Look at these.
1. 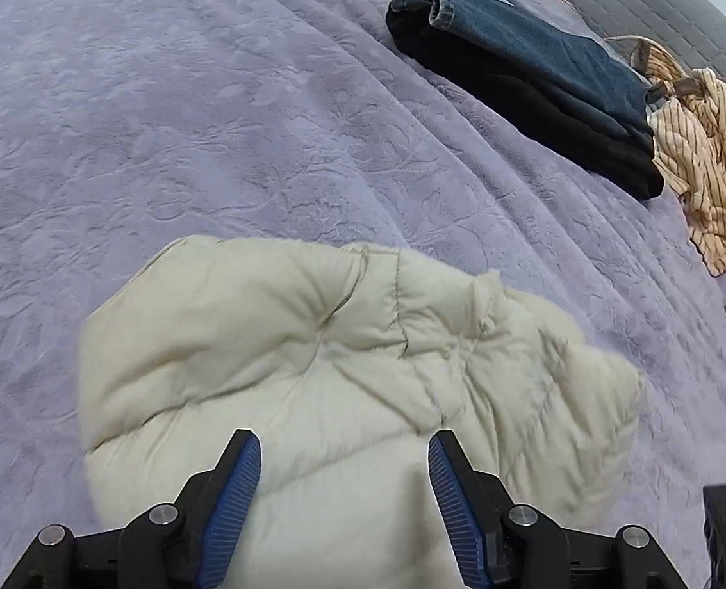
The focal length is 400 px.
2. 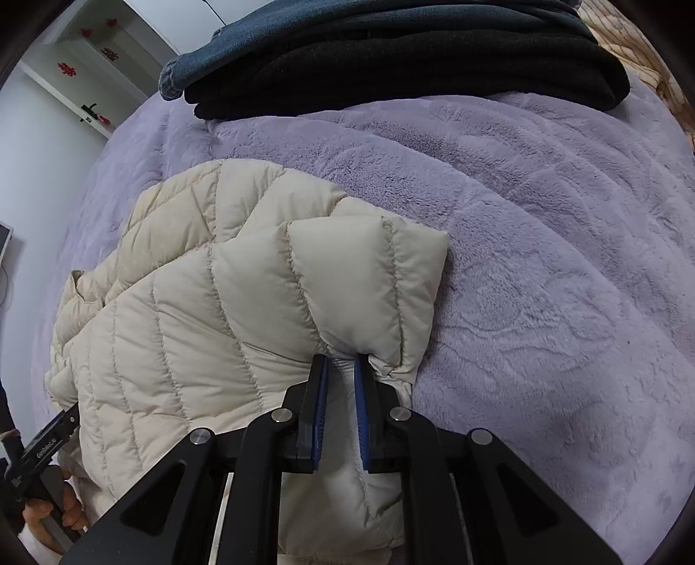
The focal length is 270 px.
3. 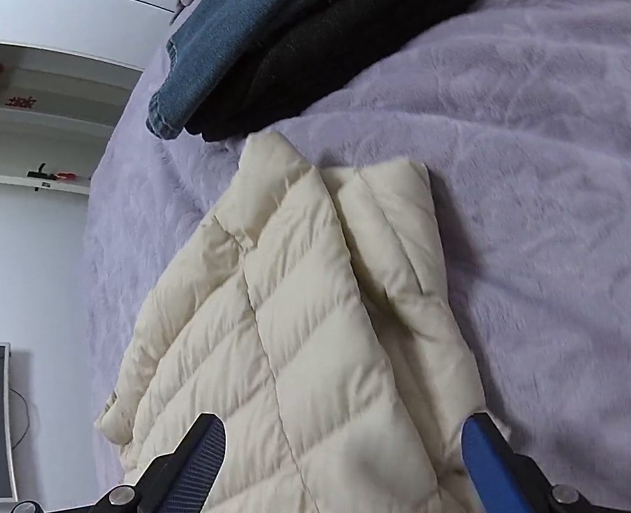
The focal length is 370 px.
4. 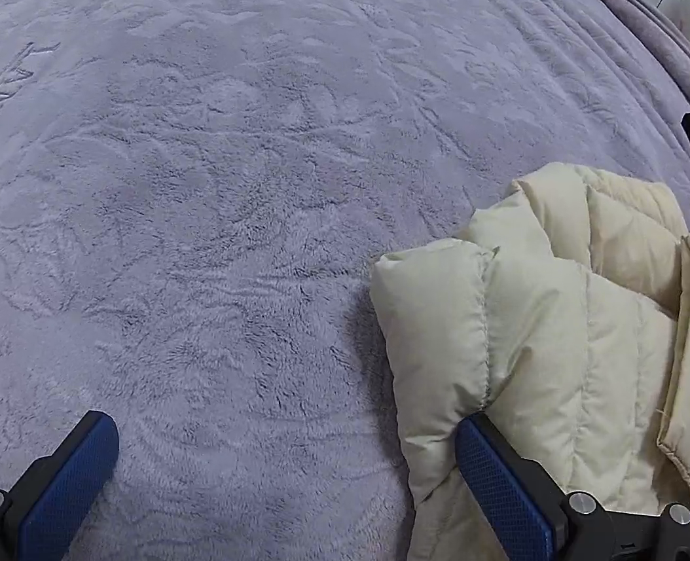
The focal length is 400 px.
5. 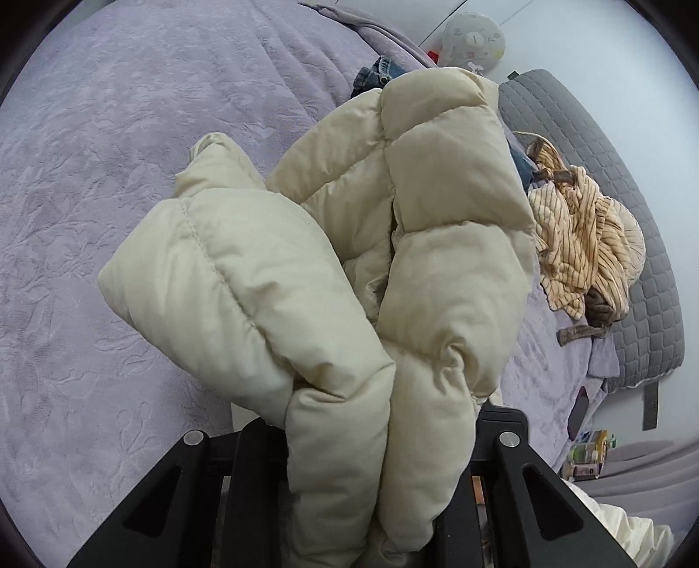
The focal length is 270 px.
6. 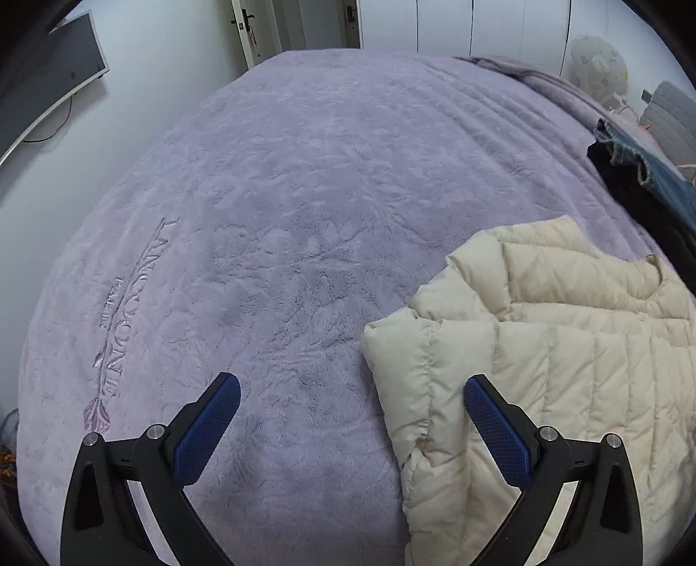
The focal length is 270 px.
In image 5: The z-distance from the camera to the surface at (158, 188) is 20 centimetres.
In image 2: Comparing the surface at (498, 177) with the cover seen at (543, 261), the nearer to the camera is the cover seen at (543, 261).
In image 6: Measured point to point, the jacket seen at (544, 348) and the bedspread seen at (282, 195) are 26 centimetres apart.
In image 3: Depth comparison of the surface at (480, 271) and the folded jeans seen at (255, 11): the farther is the folded jeans seen at (255, 11).
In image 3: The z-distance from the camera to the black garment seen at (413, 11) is 21 centimetres.
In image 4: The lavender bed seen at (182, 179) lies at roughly 15 centimetres from the camera.
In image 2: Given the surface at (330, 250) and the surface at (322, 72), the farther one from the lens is the surface at (322, 72).
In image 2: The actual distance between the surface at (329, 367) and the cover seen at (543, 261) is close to 10 centimetres.
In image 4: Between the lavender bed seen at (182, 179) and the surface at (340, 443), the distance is 12 centimetres.
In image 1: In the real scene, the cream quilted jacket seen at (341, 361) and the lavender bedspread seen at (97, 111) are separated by 28 centimetres, point to point.
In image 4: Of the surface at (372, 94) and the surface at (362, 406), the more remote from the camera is the surface at (372, 94).
